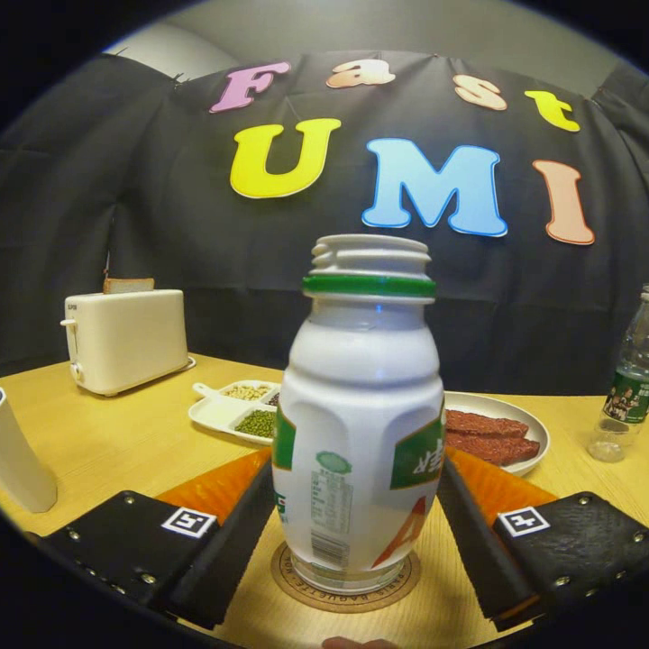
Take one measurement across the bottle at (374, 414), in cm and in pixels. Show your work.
True span ≈ 5.4 cm
Edges: (277, 409), (444, 419)
Span in pixels = sqrt((444 - 277)^2 + (419 - 409)^2) = 167 px
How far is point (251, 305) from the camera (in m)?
0.670
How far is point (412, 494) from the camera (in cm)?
8.7
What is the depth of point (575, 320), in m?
0.568
